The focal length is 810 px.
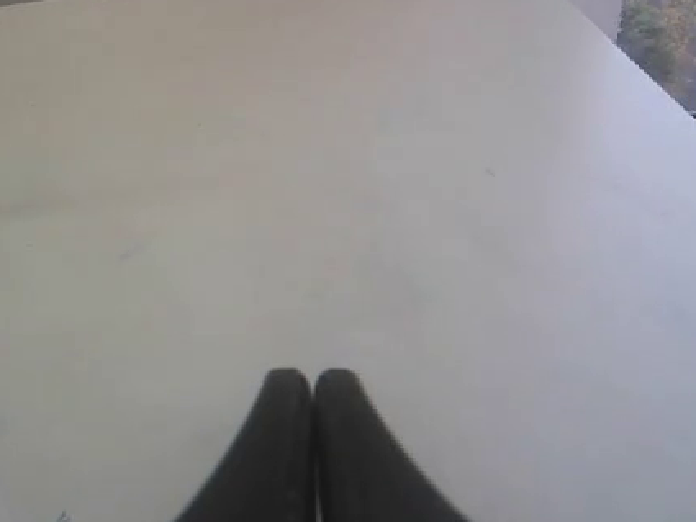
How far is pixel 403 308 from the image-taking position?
0.362 meters

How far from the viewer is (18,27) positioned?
62.3cm

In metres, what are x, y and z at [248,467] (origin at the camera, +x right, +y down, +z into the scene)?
(-0.011, 0.023, 0.090)

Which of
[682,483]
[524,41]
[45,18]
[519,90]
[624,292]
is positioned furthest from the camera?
[45,18]

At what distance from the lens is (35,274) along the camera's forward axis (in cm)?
39.1

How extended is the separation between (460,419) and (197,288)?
0.453 feet

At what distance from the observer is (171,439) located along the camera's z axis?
1.025ft

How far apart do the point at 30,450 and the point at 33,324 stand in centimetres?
7.2

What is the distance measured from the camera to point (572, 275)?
37.5 centimetres

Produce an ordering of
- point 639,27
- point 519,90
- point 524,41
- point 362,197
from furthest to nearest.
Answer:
1. point 639,27
2. point 524,41
3. point 519,90
4. point 362,197

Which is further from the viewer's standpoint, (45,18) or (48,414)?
(45,18)

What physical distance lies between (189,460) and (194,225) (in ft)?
0.480

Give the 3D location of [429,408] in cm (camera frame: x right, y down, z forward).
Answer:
(3.2, 5.7, 32.0)

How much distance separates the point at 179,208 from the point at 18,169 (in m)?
0.112

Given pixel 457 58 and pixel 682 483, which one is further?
pixel 457 58

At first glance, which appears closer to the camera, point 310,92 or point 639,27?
point 310,92

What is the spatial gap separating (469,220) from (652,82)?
0.589 ft

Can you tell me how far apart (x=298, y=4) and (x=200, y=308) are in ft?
1.138

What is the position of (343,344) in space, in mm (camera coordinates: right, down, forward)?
(-2, 36, 347)

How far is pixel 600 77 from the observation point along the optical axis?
0.514 m

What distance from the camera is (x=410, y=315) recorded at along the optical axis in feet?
1.180

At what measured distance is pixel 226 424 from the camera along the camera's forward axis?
317 millimetres

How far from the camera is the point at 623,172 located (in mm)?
435
